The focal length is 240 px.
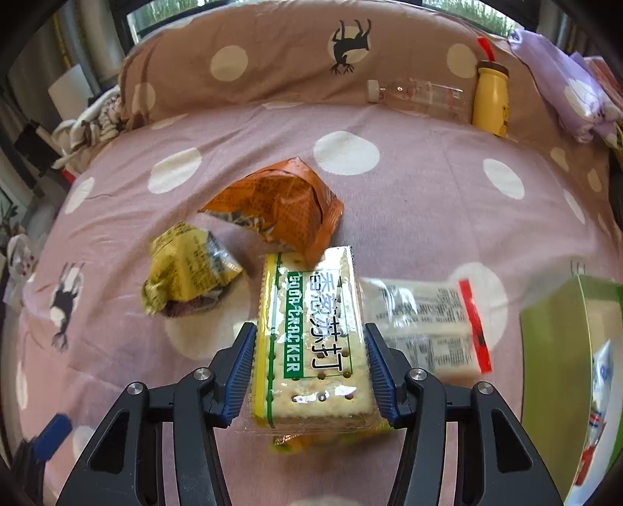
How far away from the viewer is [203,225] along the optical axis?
0.660 feet

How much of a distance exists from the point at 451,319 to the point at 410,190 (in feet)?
0.429

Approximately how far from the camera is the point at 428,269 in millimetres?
173

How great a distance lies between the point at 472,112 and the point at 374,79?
18.9 cm

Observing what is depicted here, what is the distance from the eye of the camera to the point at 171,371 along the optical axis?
0.145m

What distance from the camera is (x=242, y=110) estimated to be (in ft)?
1.000

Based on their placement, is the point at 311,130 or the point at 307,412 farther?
the point at 311,130

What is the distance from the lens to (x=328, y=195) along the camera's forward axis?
172 mm

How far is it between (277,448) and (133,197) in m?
0.295

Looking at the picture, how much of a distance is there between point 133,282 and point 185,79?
393mm

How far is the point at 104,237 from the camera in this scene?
0.201 metres

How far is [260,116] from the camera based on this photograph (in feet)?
0.935

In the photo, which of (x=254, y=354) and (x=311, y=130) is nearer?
(x=254, y=354)

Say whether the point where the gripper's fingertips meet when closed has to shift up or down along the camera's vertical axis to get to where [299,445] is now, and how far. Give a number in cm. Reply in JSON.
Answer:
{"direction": "down", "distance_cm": 6.5}

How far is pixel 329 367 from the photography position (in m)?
0.104

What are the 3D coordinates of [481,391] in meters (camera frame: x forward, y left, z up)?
(0.063, -0.064, -0.047)

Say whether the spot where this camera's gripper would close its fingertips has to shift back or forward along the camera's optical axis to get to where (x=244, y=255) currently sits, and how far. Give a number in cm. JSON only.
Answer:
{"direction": "forward", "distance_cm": 5.7}

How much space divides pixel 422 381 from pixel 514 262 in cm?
18.8

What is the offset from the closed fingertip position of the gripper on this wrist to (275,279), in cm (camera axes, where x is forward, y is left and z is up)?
(1.3, 2.1, 2.9)

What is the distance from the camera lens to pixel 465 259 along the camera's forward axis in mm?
175

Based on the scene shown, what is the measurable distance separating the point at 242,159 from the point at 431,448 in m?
0.271

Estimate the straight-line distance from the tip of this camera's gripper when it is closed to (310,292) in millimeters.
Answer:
22

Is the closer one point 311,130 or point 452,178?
point 452,178

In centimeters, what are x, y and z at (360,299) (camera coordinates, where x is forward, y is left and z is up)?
(12.9, -2.8, -1.8)

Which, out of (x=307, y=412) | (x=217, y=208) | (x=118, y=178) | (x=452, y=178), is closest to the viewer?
(x=307, y=412)

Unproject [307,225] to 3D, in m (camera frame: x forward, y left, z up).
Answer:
(0.145, 0.002, 0.025)

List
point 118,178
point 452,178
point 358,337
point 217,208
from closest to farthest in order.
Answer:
point 358,337 → point 217,208 → point 452,178 → point 118,178
